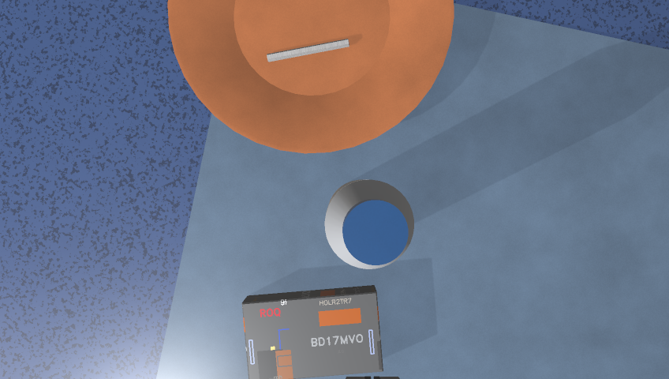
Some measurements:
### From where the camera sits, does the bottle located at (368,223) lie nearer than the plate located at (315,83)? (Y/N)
Y

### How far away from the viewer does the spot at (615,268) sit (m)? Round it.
0.33 m

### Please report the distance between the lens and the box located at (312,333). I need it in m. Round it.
0.31 m

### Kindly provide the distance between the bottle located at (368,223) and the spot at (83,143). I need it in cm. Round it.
24 cm

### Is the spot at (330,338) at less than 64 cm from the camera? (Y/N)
Y

